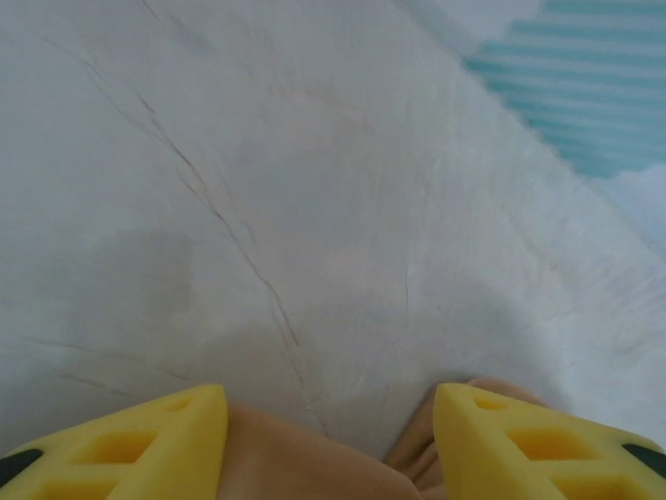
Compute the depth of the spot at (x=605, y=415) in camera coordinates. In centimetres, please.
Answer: 17.5 cm
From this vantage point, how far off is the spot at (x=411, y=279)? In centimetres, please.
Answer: 13.5 cm
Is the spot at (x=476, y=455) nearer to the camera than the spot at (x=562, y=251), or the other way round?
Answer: The spot at (x=476, y=455)
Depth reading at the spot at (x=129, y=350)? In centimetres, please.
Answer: 9.9 cm
